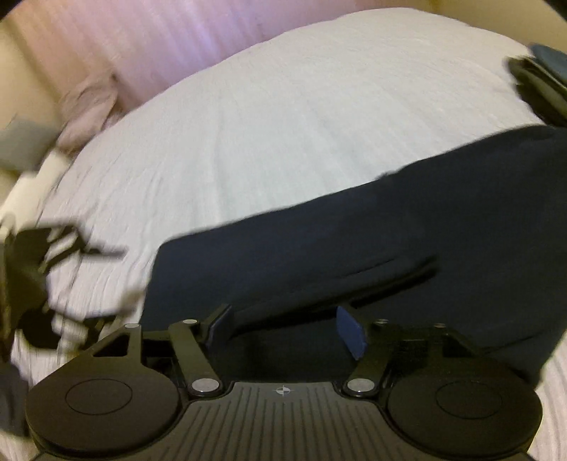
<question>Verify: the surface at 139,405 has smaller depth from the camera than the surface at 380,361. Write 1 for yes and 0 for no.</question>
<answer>1</answer>
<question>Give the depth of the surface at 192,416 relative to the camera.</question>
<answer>46 millimeters.</answer>
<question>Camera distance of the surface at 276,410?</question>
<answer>51 millimeters.</answer>
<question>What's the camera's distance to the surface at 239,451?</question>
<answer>39 millimeters.</answer>
